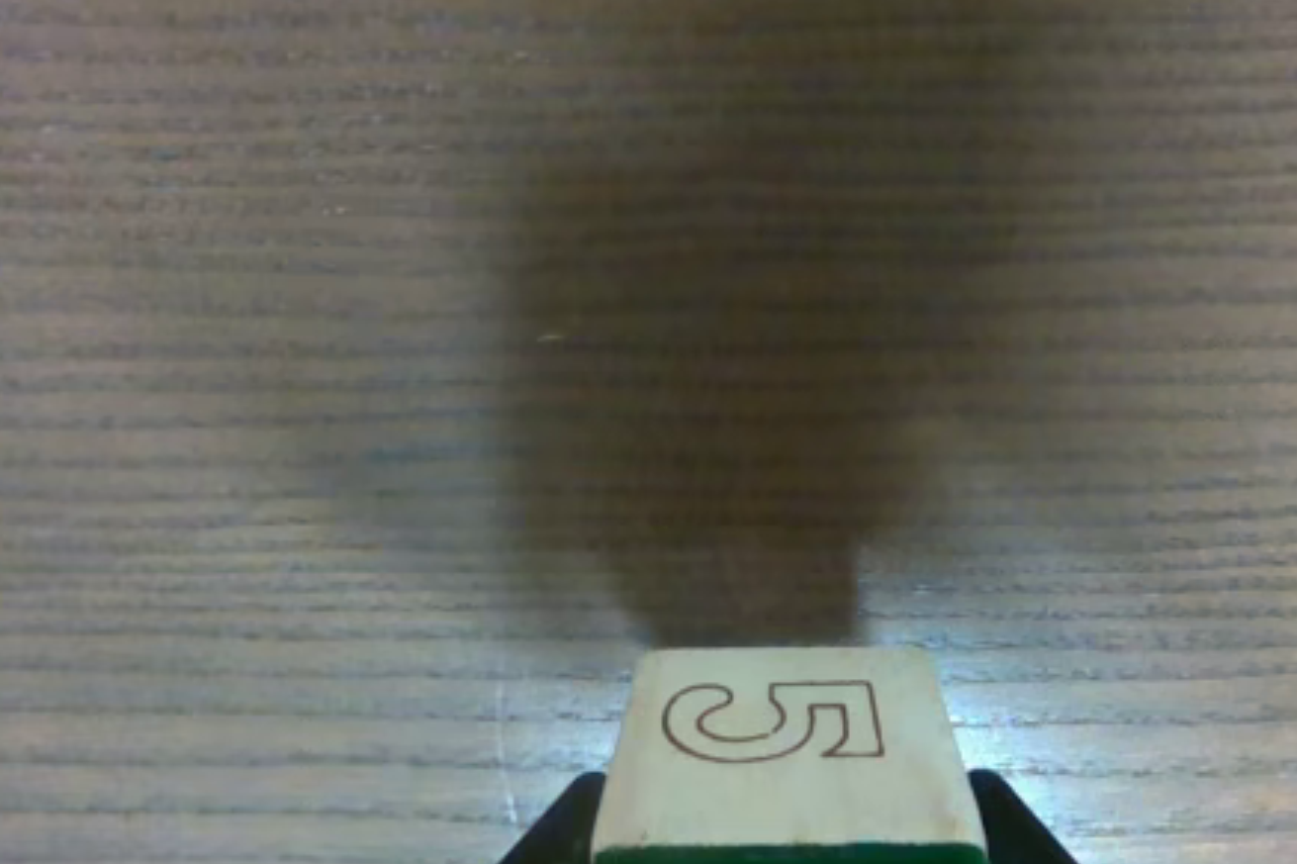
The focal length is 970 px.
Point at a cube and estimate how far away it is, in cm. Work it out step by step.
Pixel: (785, 835)
Endpoints: (595, 837), (980, 837)
Span in pixels = 980 − 595 = 385 px
Physical span ≈ 2.9 cm
Distance = focal length × physical span ÷ span in pixels = 970 × 2.9 ÷ 385 = 7.3 cm
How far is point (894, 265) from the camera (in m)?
0.121
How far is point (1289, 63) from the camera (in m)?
0.118
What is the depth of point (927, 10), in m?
0.116
